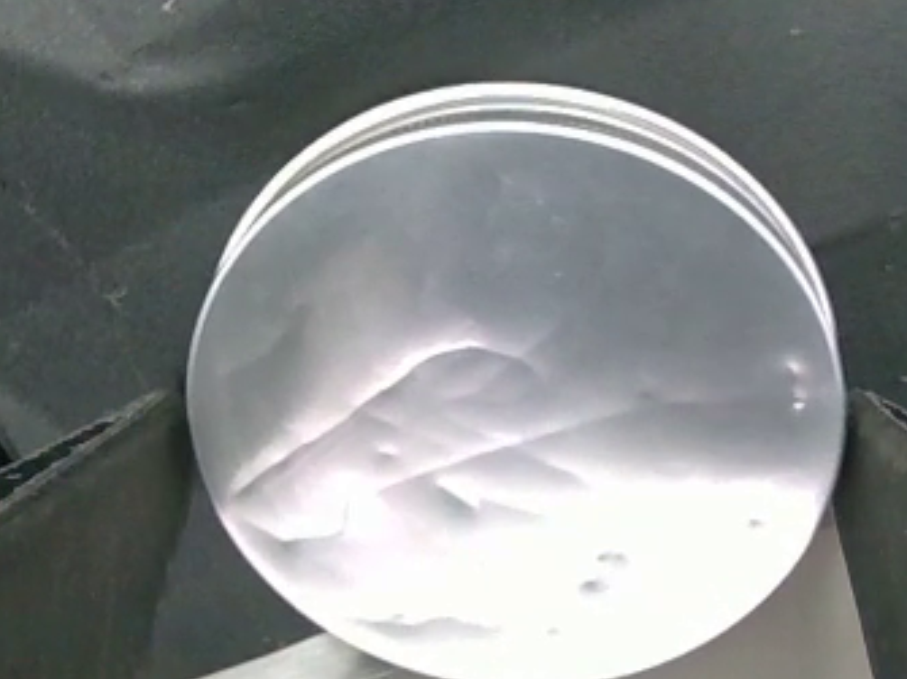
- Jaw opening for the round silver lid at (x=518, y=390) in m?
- 0.080 m
